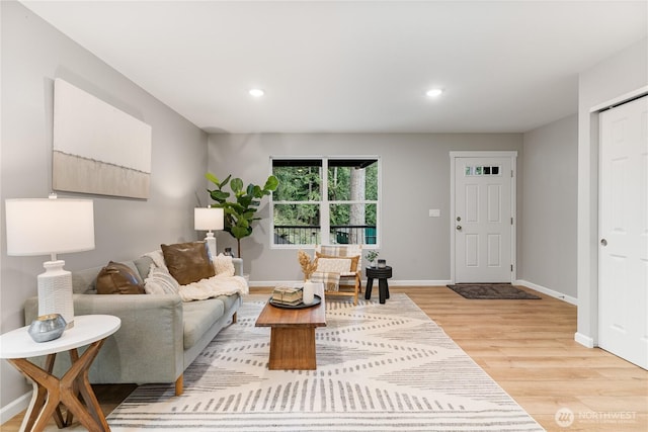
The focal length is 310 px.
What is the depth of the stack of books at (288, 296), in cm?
262.9
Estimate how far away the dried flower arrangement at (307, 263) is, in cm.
287.1
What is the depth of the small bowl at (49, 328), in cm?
149.2
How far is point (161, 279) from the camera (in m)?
2.525
